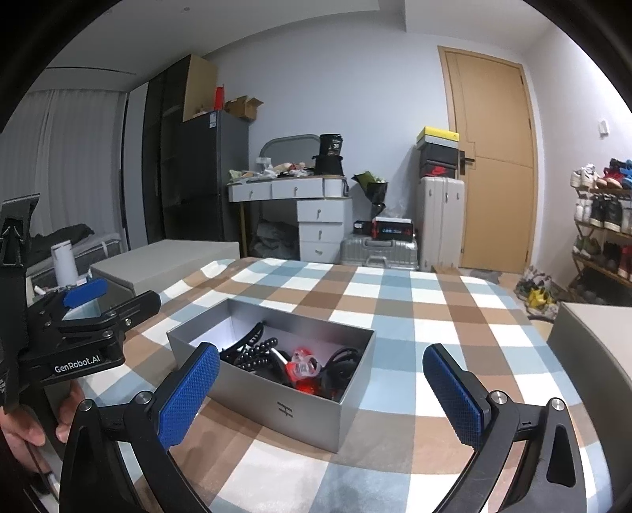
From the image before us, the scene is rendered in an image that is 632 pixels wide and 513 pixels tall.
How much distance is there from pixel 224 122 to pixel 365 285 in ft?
6.594

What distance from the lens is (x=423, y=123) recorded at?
5.339 feet

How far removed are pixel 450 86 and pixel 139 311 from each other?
2.443 m

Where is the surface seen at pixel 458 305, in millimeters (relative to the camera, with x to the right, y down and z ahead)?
(242, 56, 383)

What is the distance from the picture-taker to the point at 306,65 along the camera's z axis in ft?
5.515

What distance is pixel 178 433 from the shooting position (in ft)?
0.196

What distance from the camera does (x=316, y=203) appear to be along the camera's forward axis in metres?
1.662

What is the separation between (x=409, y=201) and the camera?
189.7 cm

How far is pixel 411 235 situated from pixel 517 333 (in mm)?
1124

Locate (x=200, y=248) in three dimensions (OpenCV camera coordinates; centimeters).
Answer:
(-34.6, -7.2, 62.7)

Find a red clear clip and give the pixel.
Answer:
(304, 367)

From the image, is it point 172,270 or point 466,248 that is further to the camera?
point 466,248

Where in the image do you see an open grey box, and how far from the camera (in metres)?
[277,410], 0.159 metres

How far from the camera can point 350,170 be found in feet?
6.359

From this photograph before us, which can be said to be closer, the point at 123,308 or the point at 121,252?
the point at 123,308

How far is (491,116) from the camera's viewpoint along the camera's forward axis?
1.402 meters

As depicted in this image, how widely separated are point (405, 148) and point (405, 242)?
0.969 m

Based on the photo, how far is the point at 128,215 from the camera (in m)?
2.300

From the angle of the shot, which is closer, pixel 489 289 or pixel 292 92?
pixel 489 289
